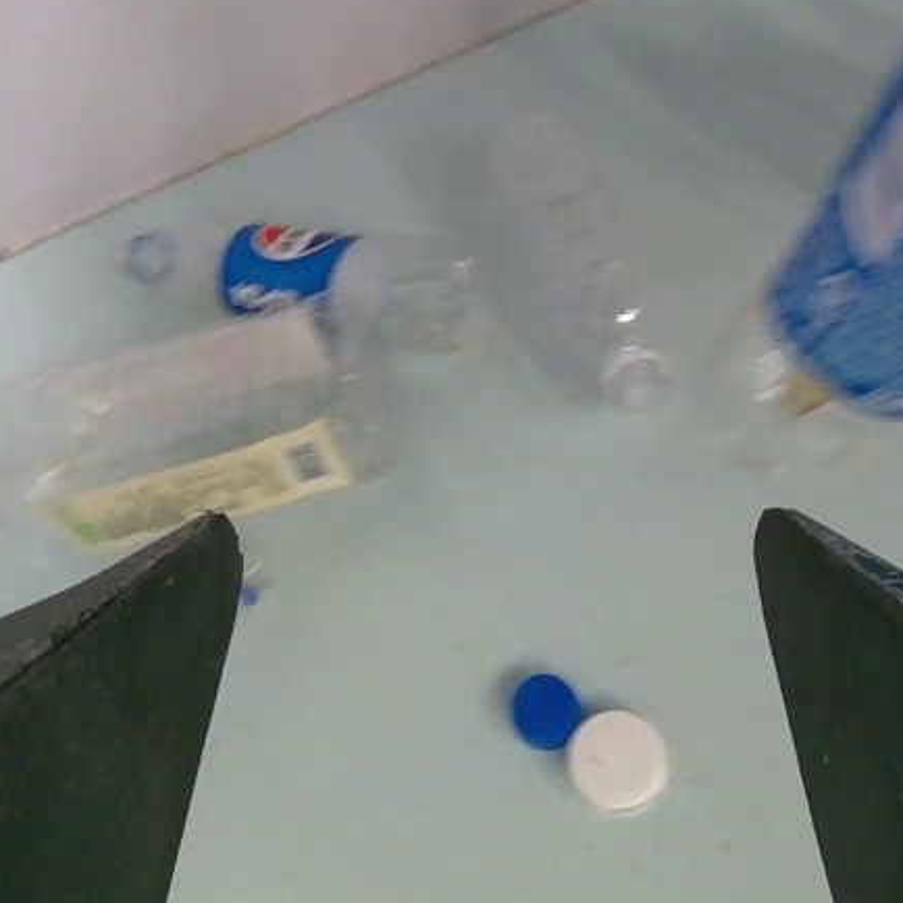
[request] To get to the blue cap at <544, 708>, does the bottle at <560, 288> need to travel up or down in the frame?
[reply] down
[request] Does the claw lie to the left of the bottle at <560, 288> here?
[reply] yes
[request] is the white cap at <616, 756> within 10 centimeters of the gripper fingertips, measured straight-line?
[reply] no
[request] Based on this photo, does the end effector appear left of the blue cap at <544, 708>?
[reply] yes
